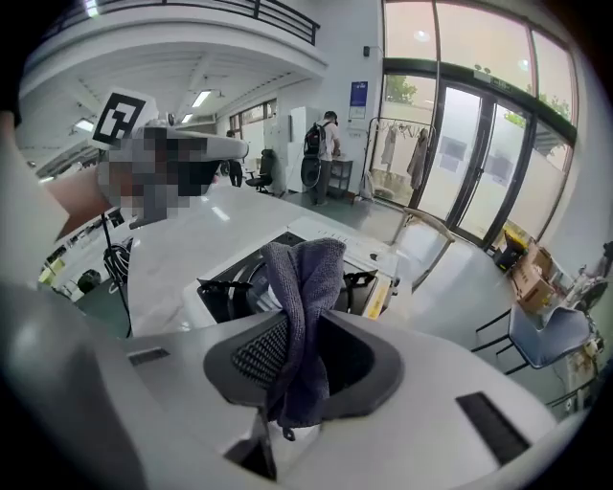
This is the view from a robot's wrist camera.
> Which object has the greater depth, the surface at (225, 231) or the stove @ (354, 259)?
the surface at (225, 231)
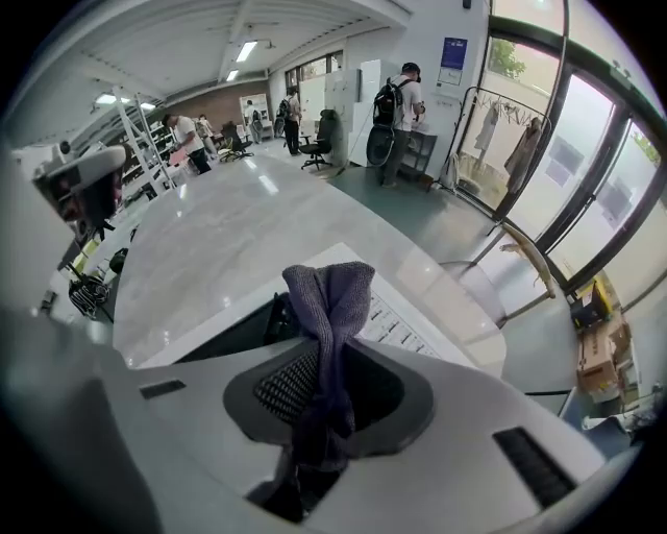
> Which object has the greater depth, the cloth @ (328, 302) or the surface at (205, 306)?
the surface at (205, 306)
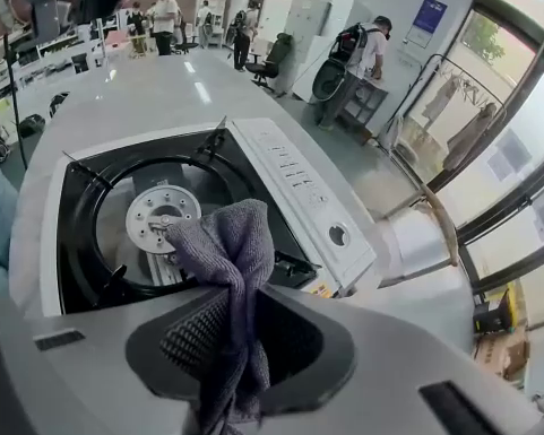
> Which object has the greater depth, the portable stove @ (305, 186) or the surface at (113, 136)?
the surface at (113, 136)
